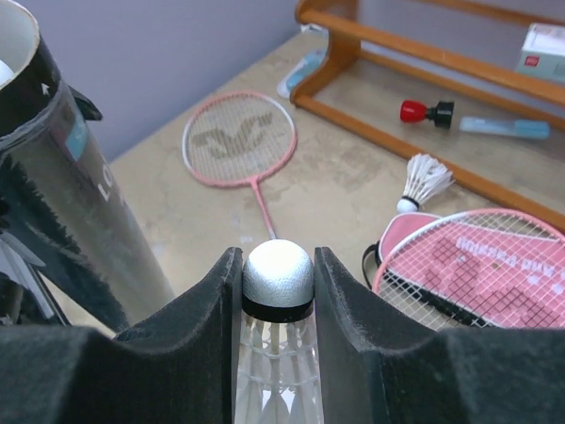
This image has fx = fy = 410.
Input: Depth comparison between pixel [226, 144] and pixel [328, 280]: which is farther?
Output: Pixel [226, 144]
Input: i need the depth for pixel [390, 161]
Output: Approximately 62.6 cm
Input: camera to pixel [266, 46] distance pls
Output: Approximately 91.2 cm
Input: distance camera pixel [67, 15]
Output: Approximately 61.7 cm
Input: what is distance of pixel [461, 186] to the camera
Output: Approximately 57.2 cm
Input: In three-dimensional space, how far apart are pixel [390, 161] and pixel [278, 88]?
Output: Approximately 28.7 cm
